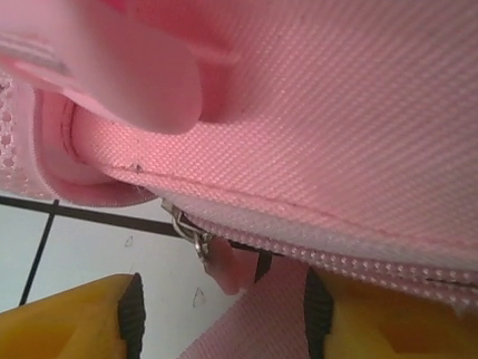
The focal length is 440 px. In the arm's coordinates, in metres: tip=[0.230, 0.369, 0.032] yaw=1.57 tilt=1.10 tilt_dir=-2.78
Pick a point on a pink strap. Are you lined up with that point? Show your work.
Pink strap: pixel (237, 352)
Where the gripper would land if it went straight down: (269, 306)
Gap right in the image ≈ -0.010 m
Gap up in the image ≈ -0.010 m
Image right, in the arm's axes = (cos(yaw), sin(yaw)) = (cos(1.57), sin(1.57)) = (0.001, 1.000)
Image up, in the arm's axes = (-sin(yaw), cos(yaw)) = (-1.000, 0.001)
Move = gap right × image right + gap up × image up = -0.010 × (0.001, 1.000) + (-0.010) × (-1.000, 0.001) = (0.010, -0.010) m
Target = tip + move = (0.230, 0.369) + (0.010, -0.010) = (0.240, 0.359) m
Length of the move = √(0.010² + (-0.010)²) = 0.014 m
Lined up (within 0.02 m)? 0.014 < 0.02, so yes
